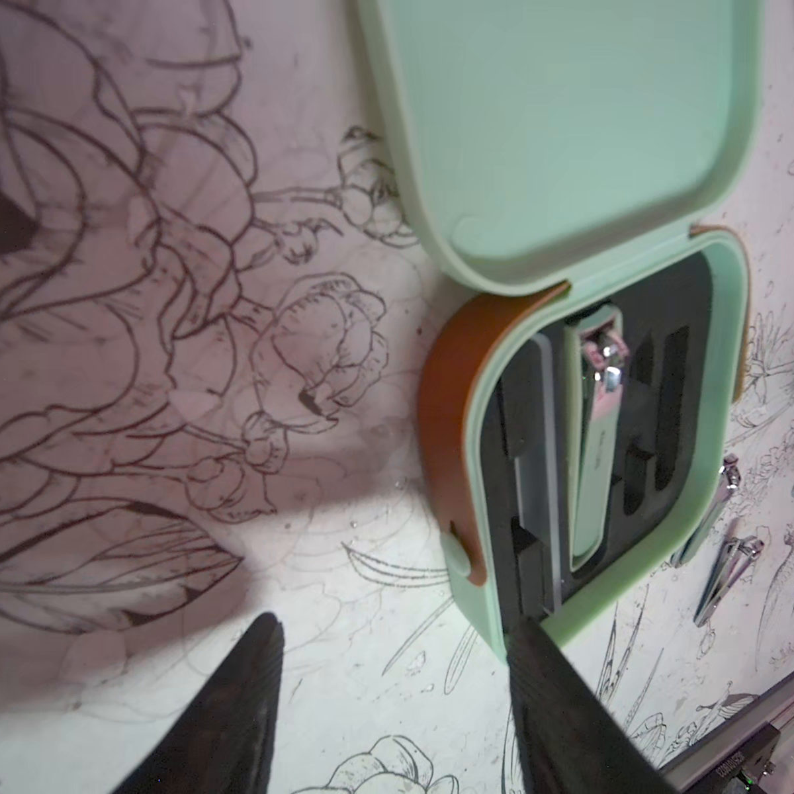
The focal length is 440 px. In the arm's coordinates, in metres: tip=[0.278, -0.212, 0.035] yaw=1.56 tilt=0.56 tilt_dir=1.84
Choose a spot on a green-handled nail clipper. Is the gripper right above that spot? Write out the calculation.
Green-handled nail clipper: pixel (598, 440)
Going straight down, the gripper lands at: (352, 574)
Error right in the picture ≈ 0.066 m
Error up in the picture ≈ 0.028 m
Picture right, in the arm's axes = (cos(yaw), sin(yaw)) = (cos(1.56), sin(1.56)) = (0.011, 1.000)
Picture up, in the arm's axes = (-sin(yaw), cos(yaw)) = (-1.000, 0.011)
Move = error right · picture right + error up · picture up = 0.066 · (0.011, 1.000) + 0.028 · (-1.000, 0.011) = (-0.027, 0.066) m
Goal = tip + move = (0.278, -0.212) + (-0.027, 0.066) = (0.251, -0.146) m
Length of the move = √((-0.027)² + 0.066²) = 0.071 m
Lined up (within 0.02 m)? 0.071 ≥ 0.02, so no
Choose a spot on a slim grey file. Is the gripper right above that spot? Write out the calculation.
Slim grey file: pixel (551, 457)
Going straight down, the gripper lands at: (352, 574)
Error right in the picture ≈ 0.050 m
Error up in the picture ≈ 0.026 m
Picture right, in the arm's axes = (cos(yaw), sin(yaw)) = (cos(1.56), sin(1.56)) = (0.011, 1.000)
Picture up, in the arm's axes = (-sin(yaw), cos(yaw)) = (-1.000, 0.011)
Move = error right · picture right + error up · picture up = 0.050 · (0.011, 1.000) + 0.026 · (-1.000, 0.011) = (-0.025, 0.050) m
Goal = tip + move = (0.278, -0.212) + (-0.025, 0.050) = (0.253, -0.162) m
Length of the move = √((-0.025)² + 0.050²) = 0.056 m
Lined up (within 0.02 m)? 0.056 ≥ 0.02, so no
